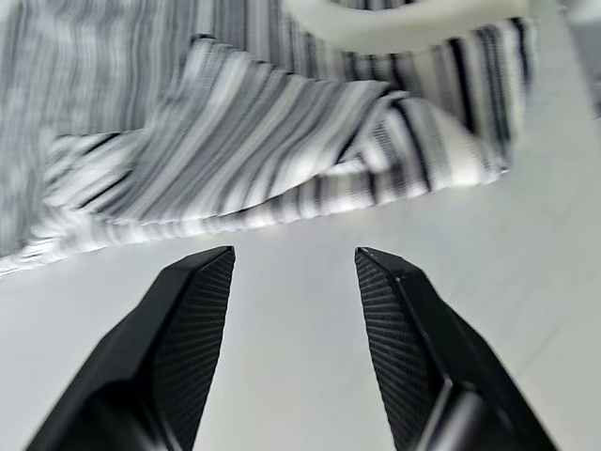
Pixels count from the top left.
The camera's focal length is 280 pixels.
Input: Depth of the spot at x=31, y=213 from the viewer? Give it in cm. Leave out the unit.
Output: 22.2
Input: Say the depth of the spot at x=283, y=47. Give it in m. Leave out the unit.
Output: 0.187
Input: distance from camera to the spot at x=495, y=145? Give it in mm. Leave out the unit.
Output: 147
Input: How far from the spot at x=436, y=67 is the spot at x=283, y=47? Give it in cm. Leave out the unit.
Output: 9.7
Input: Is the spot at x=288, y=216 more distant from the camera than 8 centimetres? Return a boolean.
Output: true
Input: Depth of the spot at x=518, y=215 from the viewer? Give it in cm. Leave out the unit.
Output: 14.4
